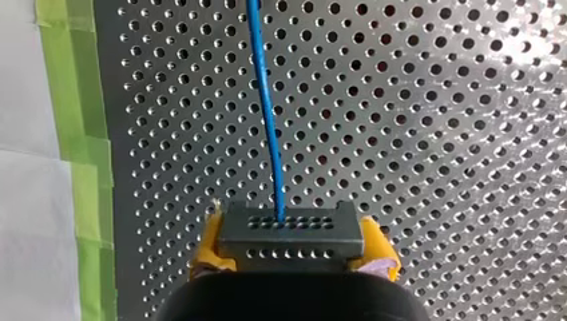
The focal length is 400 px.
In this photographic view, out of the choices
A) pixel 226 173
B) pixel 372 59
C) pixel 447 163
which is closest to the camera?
pixel 372 59

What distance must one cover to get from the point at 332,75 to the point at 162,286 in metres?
0.272

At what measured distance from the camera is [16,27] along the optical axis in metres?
0.342

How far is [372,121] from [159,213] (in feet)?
0.709

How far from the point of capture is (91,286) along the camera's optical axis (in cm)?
42.7

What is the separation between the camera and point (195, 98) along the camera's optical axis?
1.120 ft

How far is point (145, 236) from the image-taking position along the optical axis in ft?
1.300

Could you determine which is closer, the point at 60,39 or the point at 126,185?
the point at 60,39

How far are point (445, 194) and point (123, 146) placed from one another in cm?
28.6

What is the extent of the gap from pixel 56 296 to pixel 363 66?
40.2 cm

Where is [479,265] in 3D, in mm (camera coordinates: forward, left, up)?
(359, -173, -83)

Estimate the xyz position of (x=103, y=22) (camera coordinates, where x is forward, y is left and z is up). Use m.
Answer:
(0.330, 0.148, 0.122)

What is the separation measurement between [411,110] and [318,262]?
236mm

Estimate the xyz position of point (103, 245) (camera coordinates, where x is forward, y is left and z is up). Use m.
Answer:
(0.407, 0.183, -0.074)

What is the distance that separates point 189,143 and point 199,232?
0.087 metres

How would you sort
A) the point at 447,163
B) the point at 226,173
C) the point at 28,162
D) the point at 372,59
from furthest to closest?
1. the point at 28,162
2. the point at 226,173
3. the point at 447,163
4. the point at 372,59

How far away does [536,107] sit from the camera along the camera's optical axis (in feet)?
1.013

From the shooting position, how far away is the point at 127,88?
0.348 metres

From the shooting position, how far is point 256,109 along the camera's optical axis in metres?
0.342

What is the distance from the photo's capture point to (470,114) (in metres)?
0.318

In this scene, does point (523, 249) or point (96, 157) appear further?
point (96, 157)

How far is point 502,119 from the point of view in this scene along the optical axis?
12.38 inches
